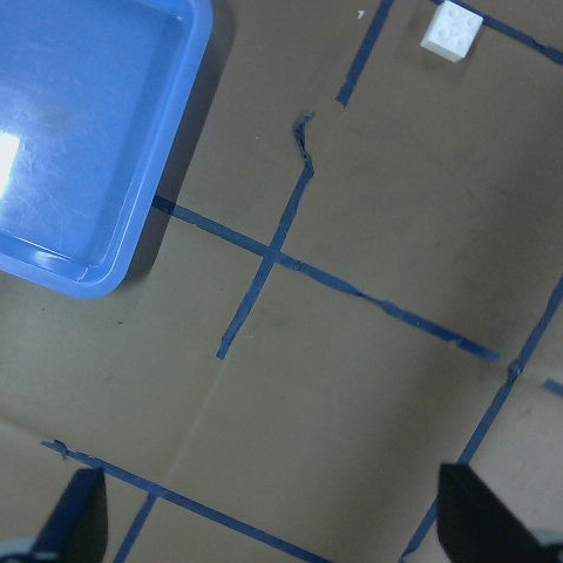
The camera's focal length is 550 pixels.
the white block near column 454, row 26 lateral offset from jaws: 15.9 cm right
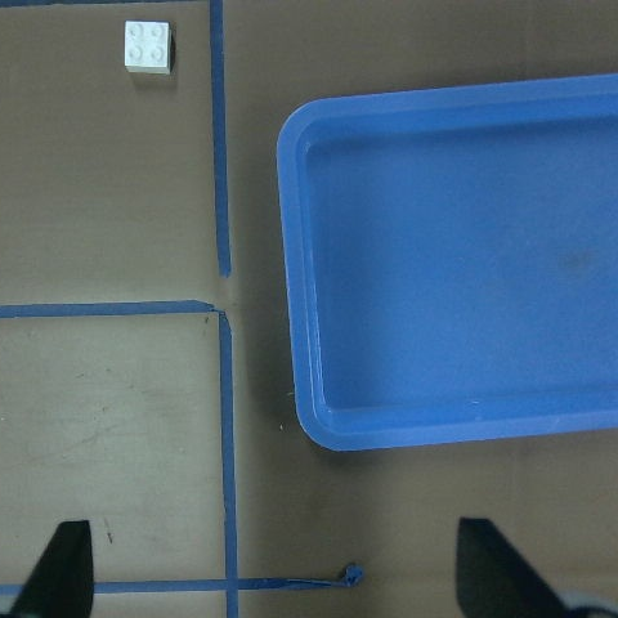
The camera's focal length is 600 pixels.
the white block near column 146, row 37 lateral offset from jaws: 7.8 cm left
